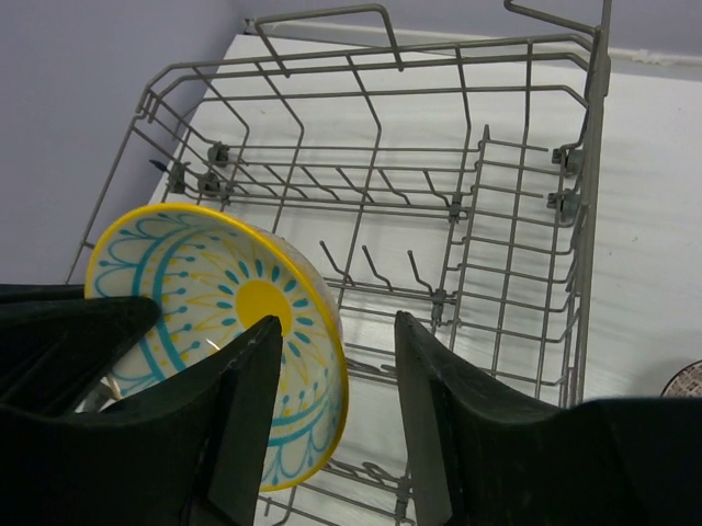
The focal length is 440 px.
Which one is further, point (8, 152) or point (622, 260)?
point (8, 152)

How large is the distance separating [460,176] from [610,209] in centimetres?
15.8

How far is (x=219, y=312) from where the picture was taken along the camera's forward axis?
20.5cm

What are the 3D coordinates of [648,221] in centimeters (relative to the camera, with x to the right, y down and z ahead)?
(29.5, -4.4, 42.8)

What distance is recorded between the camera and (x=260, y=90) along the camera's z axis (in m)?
0.66

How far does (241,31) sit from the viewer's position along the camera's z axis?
752mm

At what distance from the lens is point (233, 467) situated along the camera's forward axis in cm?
8.3

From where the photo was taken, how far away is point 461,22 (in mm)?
553

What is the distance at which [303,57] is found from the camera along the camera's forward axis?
438mm

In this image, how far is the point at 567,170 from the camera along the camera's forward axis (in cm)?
44.8

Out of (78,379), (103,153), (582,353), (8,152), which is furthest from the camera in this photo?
(103,153)

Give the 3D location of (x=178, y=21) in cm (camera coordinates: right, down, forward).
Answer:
(-26.5, -37.1, 64.9)

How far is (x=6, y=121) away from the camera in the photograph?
50.2cm

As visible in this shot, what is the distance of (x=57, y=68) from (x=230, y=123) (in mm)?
221

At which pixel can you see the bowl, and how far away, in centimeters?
[219,296], 20.2 centimeters

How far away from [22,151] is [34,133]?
0.03 m

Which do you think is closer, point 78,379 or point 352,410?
point 78,379

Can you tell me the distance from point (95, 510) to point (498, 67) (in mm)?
590
